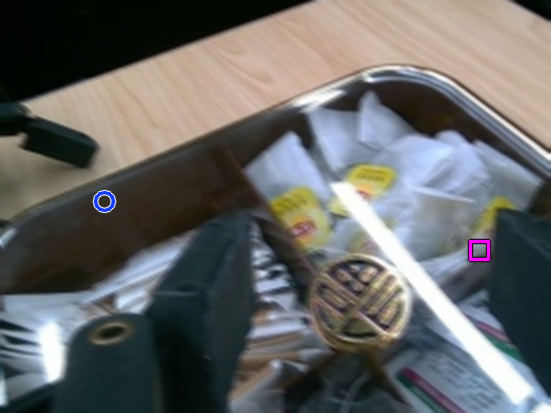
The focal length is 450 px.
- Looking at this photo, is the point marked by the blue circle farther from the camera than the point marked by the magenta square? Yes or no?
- yes
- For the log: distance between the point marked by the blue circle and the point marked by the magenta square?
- 0.173 m
